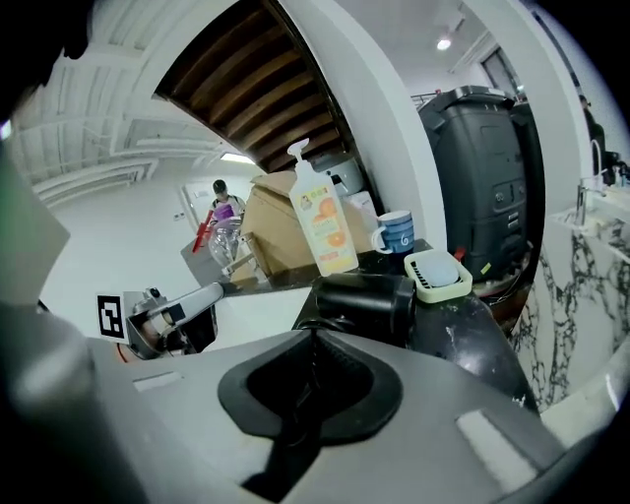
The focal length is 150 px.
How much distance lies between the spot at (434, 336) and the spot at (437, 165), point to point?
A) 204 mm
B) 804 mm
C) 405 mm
B)
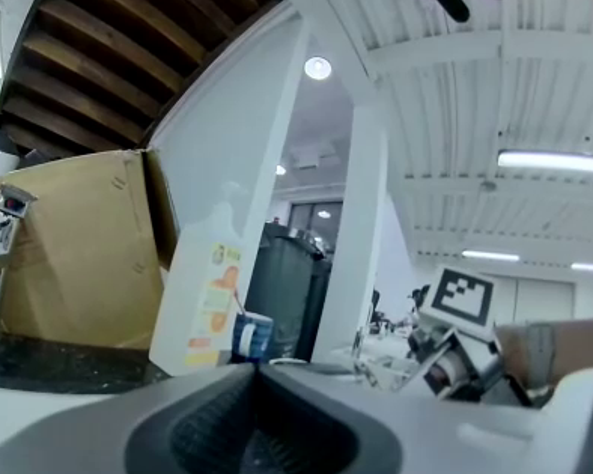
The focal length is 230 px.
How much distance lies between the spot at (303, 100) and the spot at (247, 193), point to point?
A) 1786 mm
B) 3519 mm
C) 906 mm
B)
